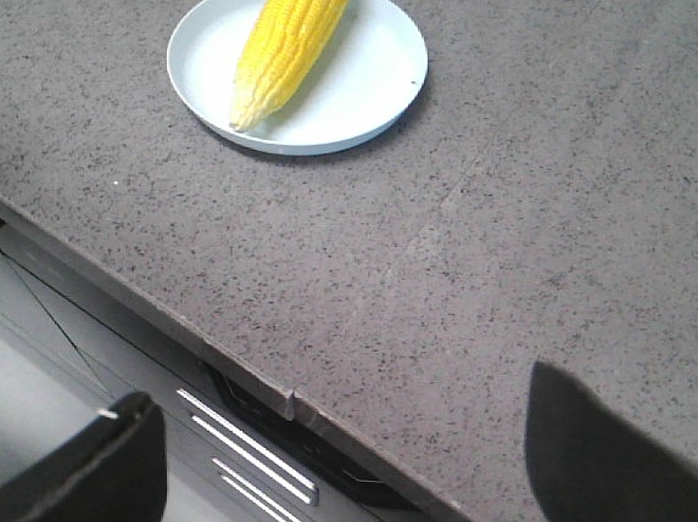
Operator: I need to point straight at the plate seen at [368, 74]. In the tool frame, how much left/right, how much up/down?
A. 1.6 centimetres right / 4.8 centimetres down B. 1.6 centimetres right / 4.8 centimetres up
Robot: B. 1.6 centimetres right / 4.8 centimetres up
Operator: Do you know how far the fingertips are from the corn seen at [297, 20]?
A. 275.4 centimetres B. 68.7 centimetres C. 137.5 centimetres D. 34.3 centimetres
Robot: D. 34.3 centimetres
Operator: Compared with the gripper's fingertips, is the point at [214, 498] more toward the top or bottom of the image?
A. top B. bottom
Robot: B. bottom
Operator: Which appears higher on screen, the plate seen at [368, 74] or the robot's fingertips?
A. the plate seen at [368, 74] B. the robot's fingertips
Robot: A. the plate seen at [368, 74]
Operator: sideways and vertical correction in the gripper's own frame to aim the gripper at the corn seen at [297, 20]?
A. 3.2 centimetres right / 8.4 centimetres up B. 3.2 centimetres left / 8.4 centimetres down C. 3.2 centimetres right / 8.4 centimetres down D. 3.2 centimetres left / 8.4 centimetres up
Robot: D. 3.2 centimetres left / 8.4 centimetres up
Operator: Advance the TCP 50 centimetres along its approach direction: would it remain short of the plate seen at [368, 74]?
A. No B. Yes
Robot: A. No
